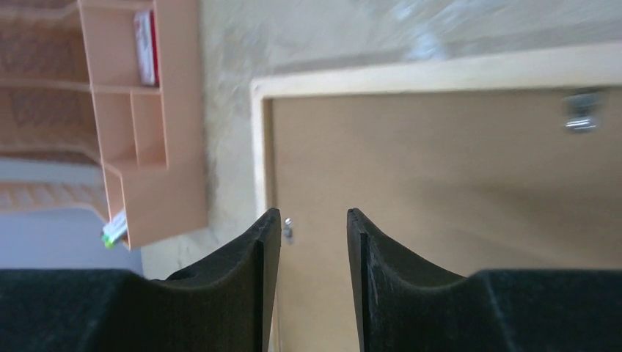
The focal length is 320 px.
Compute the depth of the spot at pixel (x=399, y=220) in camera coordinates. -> 201 mm
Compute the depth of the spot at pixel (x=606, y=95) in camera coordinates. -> 124 mm
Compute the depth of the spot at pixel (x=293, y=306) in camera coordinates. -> 289 mm
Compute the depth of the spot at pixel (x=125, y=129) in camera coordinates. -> 349 mm
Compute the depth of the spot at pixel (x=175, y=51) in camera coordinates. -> 319 mm
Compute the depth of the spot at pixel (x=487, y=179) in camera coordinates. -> 159 mm
